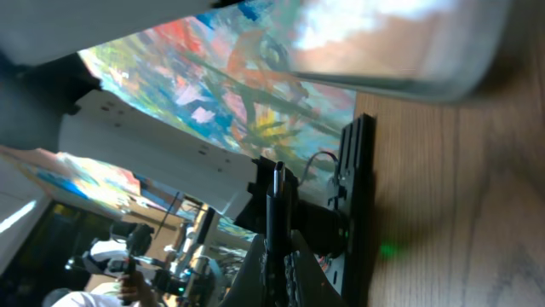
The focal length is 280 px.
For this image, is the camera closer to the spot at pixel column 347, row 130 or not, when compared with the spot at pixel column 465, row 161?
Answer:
No.
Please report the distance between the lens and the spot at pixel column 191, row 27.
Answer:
0.87m.
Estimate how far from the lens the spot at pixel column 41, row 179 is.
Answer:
3.40m.
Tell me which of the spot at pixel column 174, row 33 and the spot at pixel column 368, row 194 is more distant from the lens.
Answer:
The spot at pixel column 174, row 33.
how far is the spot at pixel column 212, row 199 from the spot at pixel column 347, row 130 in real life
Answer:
0.28m.
